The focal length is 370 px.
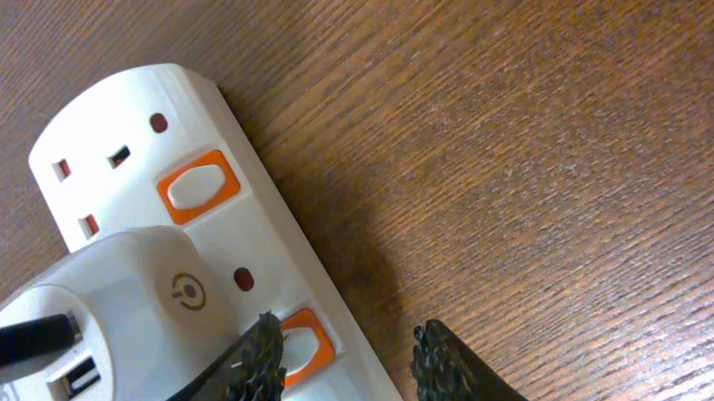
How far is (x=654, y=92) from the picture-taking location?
0.332ft

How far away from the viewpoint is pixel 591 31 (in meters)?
0.11

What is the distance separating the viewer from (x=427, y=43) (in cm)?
11.8

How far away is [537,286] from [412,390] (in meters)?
0.05

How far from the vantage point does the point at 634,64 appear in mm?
103

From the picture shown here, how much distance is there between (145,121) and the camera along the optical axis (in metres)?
0.12

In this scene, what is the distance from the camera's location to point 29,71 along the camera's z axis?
167 mm

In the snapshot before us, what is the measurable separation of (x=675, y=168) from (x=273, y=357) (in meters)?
0.12

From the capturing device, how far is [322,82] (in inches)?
5.01

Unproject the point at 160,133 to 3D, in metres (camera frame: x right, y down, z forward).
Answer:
(-0.061, -0.021, 0.115)

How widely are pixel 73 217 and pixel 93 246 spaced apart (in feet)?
0.17

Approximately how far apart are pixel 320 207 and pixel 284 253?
25 mm

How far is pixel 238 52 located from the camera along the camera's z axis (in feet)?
0.45

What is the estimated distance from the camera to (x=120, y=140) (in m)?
0.12

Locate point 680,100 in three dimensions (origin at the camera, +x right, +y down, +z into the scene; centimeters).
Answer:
(8.7, -2.7, 10.0)

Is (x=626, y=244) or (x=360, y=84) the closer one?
(x=626, y=244)

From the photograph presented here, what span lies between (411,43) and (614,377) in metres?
0.11

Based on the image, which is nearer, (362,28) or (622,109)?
(622,109)

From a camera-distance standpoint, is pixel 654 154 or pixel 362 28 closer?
pixel 654 154

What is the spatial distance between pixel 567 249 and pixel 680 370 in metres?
0.04

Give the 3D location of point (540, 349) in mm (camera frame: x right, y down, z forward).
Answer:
(53, 43, 107)
